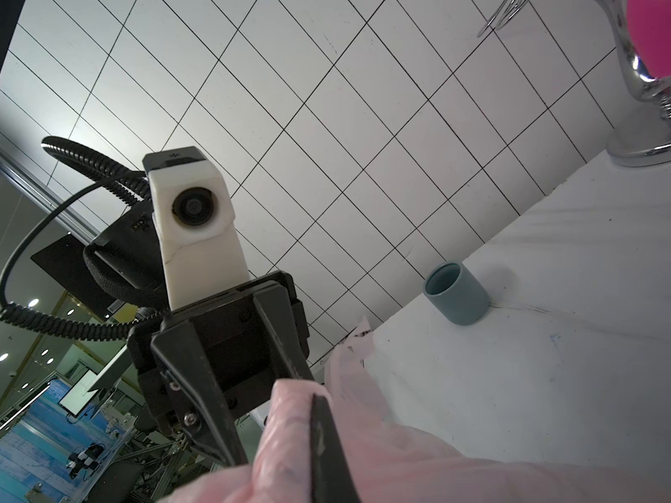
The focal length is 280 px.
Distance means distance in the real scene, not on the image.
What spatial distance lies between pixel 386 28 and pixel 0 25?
2.432ft

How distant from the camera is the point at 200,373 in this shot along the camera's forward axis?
129 mm

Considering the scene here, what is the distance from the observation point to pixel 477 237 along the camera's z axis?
0.636 metres

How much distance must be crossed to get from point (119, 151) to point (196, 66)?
24.3cm

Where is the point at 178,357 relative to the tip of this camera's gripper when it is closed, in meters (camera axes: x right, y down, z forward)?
(-0.070, -0.002, 0.038)

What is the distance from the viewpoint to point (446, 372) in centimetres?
44.4

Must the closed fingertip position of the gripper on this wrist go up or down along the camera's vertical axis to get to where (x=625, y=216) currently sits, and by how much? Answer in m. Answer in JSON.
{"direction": "up", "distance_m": 0.093}

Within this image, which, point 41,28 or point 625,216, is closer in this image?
point 625,216

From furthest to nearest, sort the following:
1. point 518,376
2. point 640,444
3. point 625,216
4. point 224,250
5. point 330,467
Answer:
1. point 625,216
2. point 518,376
3. point 640,444
4. point 224,250
5. point 330,467

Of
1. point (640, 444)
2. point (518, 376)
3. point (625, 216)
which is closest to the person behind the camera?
point (640, 444)

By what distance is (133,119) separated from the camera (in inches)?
21.59

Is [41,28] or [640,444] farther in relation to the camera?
[41,28]

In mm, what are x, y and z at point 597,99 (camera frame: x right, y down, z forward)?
(469, -256, 553)

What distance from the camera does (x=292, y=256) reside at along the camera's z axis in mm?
650

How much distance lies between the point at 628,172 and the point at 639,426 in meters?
0.353

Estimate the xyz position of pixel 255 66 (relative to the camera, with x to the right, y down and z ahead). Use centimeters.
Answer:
(-15.4, -32.7, 52.2)

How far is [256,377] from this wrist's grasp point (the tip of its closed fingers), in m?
0.084

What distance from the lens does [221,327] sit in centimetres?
15.6

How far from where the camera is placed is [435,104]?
1.811ft

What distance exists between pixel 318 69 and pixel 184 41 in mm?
257

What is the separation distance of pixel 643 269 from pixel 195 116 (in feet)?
2.336

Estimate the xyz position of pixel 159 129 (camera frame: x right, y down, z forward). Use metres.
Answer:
(-0.368, -0.237, 0.555)

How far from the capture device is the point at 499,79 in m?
0.541

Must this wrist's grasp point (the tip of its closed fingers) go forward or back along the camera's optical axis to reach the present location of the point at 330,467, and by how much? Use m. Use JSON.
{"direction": "back", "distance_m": 0.031}

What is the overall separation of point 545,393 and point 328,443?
1.185ft

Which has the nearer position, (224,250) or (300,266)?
(224,250)

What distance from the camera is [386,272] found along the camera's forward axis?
66.3 centimetres
